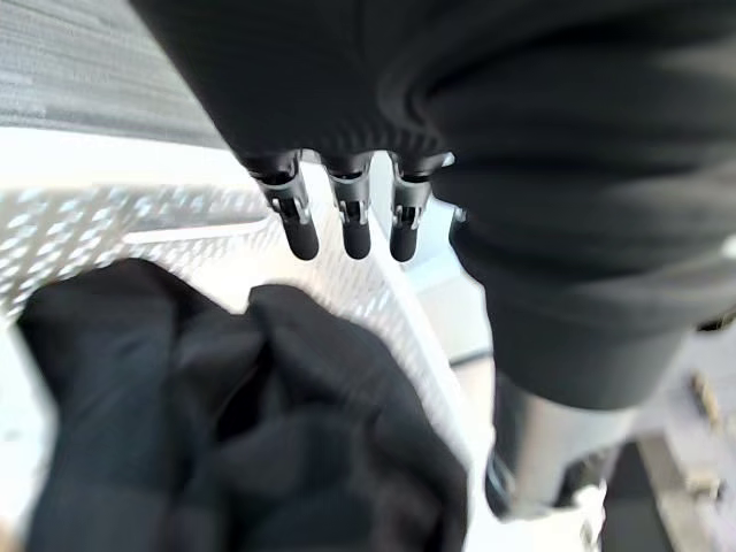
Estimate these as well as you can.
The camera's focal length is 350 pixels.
The spot at (86, 420) is farther from the camera than the spot at (535, 36) by 4.0 inches.
The depth gap between the spot at (658, 237) and the farther spot at (462, 221) is 1.3 inches.
The spot at (535, 307) appears at a camera distance of 2.8 inches.
The spot at (114, 388) is at a depth of 6.3 inches.
From the lens, the spot at (447, 159) is about 4.3 inches away.
The direct distance between the spot at (447, 159) and the spot at (114, 388) works out to 6.9 inches.
